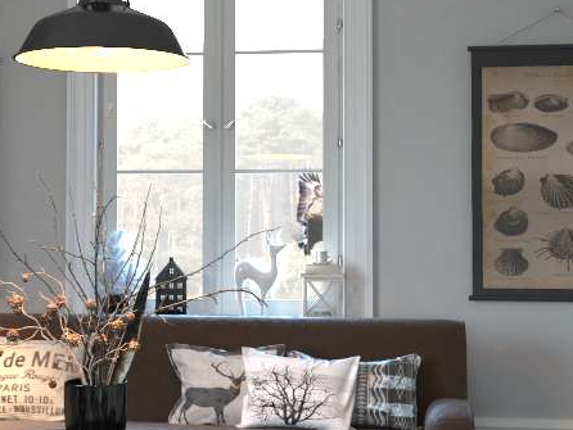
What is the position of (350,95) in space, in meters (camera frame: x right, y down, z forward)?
(0.29, -0.55, 5.21)

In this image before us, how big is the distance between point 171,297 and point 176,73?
1.05m

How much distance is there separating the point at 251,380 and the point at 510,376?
1.37 meters

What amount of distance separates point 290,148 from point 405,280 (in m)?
0.80

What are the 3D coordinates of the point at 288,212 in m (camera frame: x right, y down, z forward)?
(0.01, -0.01, 5.29)

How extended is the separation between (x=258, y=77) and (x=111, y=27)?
2350mm

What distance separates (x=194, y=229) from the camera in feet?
17.5

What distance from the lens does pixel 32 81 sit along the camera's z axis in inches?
212

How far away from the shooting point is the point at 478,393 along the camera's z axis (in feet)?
16.9

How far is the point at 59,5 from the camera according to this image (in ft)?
17.6

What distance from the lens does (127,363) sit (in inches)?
125

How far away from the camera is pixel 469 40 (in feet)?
17.0

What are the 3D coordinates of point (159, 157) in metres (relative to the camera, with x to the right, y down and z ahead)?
(-0.60, -0.27, 5.36)

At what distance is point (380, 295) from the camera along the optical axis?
5197 millimetres

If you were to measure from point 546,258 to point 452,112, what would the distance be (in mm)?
769

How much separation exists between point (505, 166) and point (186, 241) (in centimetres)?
150

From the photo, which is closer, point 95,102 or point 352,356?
point 352,356

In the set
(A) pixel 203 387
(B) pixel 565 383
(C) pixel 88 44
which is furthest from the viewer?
(B) pixel 565 383

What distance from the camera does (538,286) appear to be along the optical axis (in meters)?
5.09

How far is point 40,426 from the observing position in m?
4.27

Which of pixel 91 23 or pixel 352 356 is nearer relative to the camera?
pixel 91 23

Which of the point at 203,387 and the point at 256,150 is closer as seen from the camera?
the point at 203,387

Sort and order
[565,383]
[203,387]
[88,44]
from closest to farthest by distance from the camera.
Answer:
[88,44]
[203,387]
[565,383]
